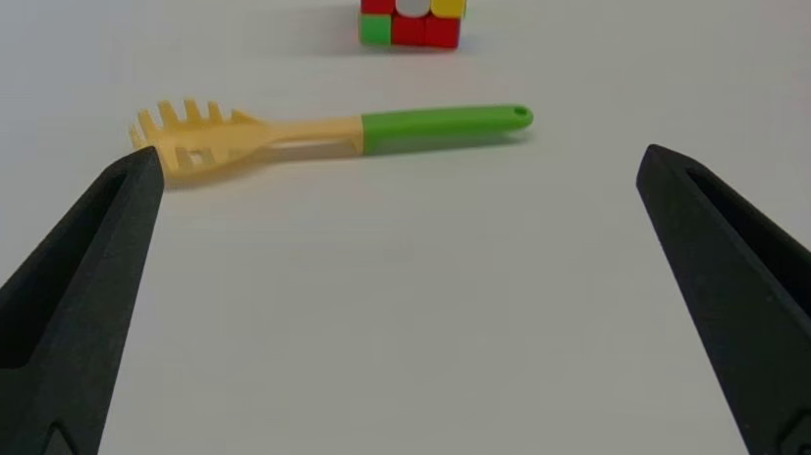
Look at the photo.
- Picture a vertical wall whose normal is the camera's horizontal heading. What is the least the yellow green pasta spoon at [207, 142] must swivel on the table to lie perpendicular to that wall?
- 86°
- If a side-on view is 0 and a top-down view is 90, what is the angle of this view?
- 45°
